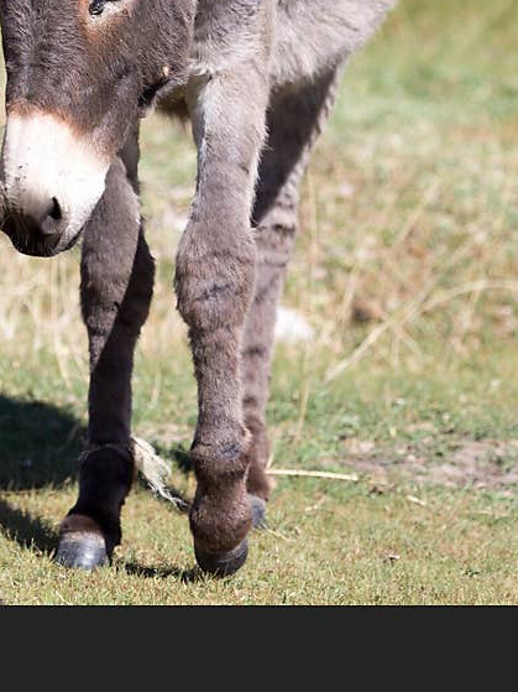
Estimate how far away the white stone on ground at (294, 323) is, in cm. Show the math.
Opposite edges: (274, 328), (314, 328)
True span ≈ 20.1 cm
Apparent span = 314 − 274 = 40 px
Focal length ≈ 3590 px
Depth = focal length × true span / apparent span = 3590 × 20.1 / 40 = 1804.0 cm
